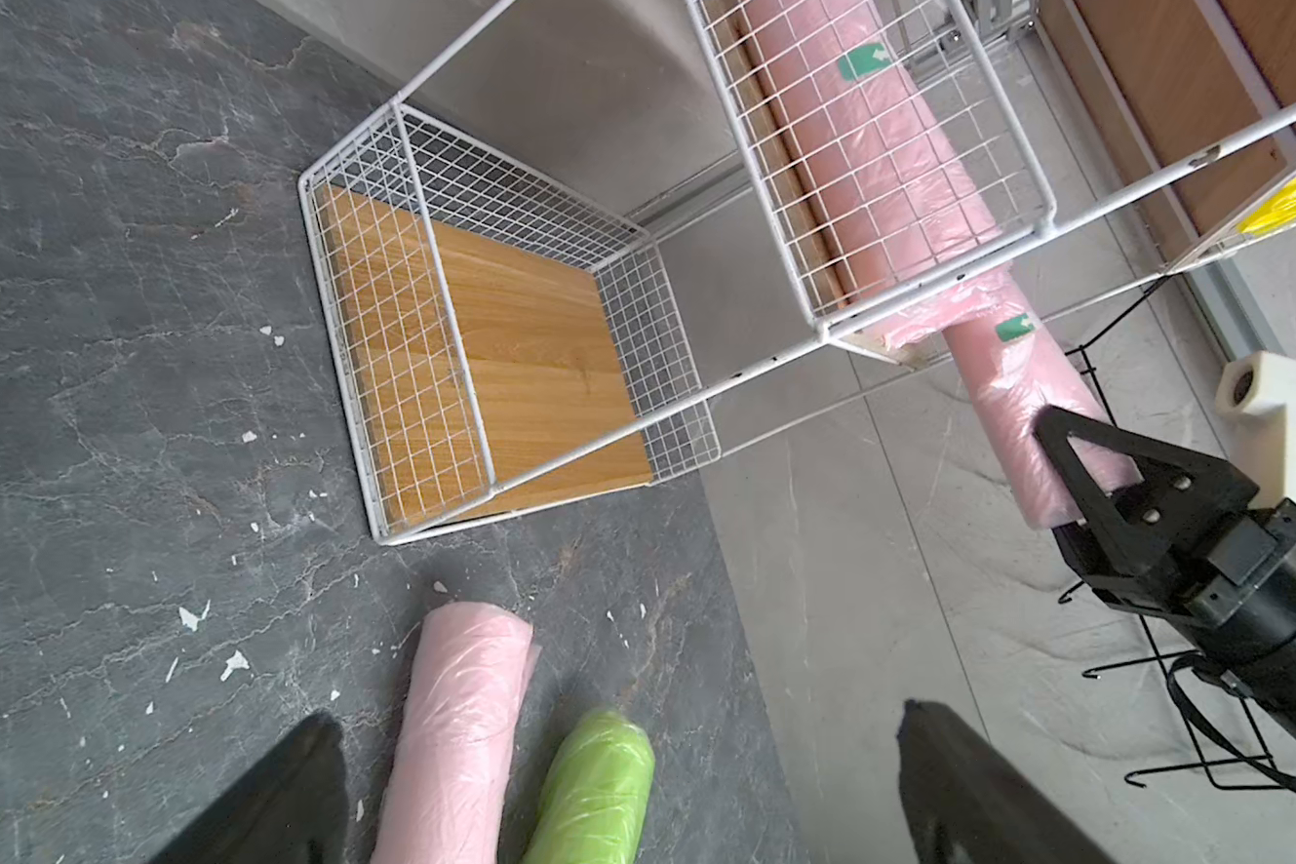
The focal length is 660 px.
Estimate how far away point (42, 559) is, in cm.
21.8
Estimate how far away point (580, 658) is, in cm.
43.5
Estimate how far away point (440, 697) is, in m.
0.292
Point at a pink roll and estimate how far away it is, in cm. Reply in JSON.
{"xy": [437, 837], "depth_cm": 26.2}
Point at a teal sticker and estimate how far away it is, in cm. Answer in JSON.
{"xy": [859, 60], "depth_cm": 24.0}
